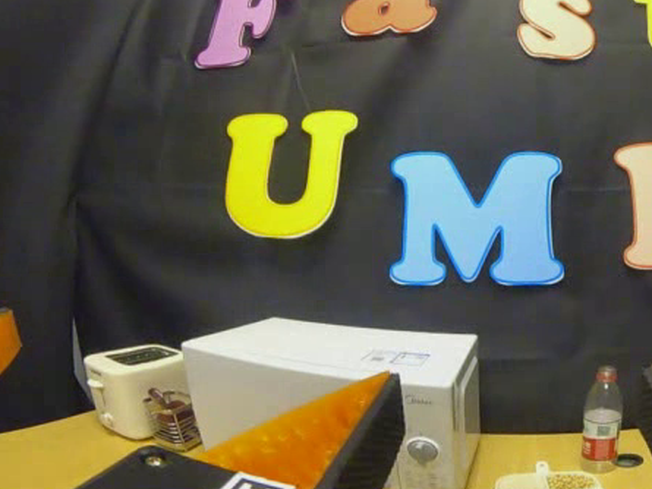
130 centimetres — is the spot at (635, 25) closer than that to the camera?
yes

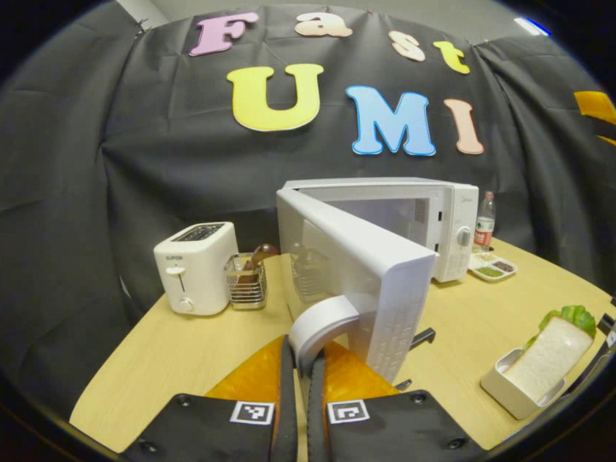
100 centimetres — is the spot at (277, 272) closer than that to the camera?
yes

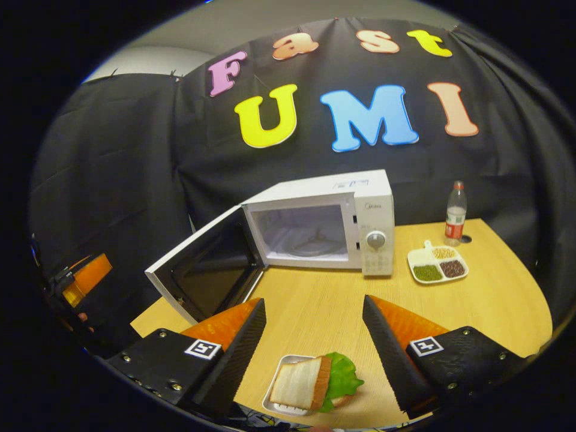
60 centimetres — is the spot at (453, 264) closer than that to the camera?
yes

